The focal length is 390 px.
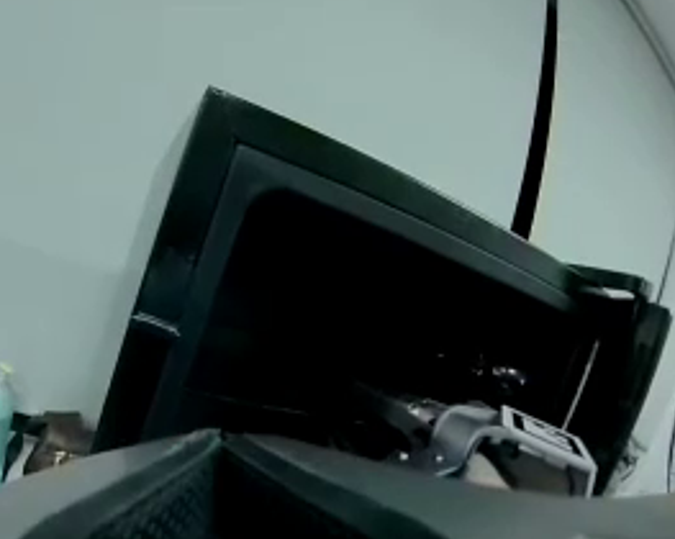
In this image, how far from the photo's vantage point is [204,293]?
0.550ft

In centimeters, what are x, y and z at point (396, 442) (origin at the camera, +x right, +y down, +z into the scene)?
(4.6, 12.1, 27.4)

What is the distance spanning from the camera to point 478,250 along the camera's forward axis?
0.250 metres

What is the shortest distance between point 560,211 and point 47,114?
1465 mm

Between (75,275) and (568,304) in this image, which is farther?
(75,275)

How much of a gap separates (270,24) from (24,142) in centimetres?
53.6

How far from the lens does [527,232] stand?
47.20 inches

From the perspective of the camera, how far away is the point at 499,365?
14.42 inches

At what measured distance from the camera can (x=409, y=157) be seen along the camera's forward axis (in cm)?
92.1

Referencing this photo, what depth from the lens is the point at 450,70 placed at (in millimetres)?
959

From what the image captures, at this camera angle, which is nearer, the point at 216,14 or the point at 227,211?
the point at 227,211

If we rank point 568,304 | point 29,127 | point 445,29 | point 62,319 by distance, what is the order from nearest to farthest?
point 568,304, point 29,127, point 62,319, point 445,29

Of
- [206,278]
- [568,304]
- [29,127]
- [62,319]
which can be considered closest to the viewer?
[206,278]

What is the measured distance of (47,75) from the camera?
0.496 meters

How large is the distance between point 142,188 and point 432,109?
71.1 centimetres

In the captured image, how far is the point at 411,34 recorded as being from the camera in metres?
0.882

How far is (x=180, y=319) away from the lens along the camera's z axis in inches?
6.49

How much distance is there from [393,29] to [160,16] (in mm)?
541

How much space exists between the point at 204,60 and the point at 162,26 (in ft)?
0.334

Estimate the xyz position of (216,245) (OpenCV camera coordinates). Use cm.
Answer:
(-5.3, -1.1, 16.7)

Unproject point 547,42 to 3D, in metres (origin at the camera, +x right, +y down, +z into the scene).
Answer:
(0.745, -0.723, 1.190)

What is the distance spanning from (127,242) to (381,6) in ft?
2.569

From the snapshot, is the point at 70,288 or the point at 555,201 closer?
the point at 70,288
